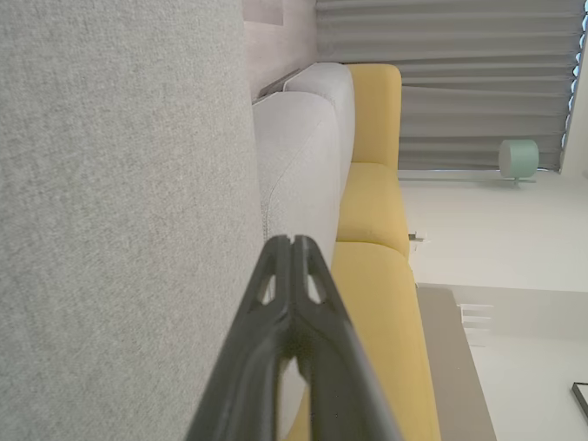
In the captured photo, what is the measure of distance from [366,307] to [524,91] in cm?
291.7

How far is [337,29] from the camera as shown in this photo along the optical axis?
3434 millimetres

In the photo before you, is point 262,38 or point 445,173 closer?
point 262,38

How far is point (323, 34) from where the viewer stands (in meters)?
3.464

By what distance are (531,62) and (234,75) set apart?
3.720 m

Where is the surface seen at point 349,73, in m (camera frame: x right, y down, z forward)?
(0.335, -0.889, 2.560)

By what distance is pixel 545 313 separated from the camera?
2019 millimetres

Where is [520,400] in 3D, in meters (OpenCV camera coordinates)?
(0.933, 0.743, 1.749)

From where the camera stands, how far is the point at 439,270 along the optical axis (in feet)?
7.139

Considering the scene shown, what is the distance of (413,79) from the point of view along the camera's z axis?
351.1 centimetres

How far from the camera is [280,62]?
2122 millimetres

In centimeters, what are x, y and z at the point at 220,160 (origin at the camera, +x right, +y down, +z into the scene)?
(-5.0, -4.1, 28.8)

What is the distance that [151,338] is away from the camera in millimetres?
205

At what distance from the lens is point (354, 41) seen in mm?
3455

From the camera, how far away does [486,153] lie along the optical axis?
11.994ft

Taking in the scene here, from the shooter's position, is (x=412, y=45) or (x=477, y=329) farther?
(x=412, y=45)

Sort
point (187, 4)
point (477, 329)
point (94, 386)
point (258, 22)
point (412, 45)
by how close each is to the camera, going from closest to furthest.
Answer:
point (94, 386)
point (187, 4)
point (258, 22)
point (477, 329)
point (412, 45)

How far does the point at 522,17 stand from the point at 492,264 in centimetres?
213.3

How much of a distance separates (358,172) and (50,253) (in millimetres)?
2593

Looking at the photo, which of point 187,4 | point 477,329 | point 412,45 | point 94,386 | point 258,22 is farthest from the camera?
point 412,45

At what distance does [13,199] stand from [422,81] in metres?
3.747

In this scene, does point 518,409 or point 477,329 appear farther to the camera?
point 477,329

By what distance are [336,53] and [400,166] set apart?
3.697 feet
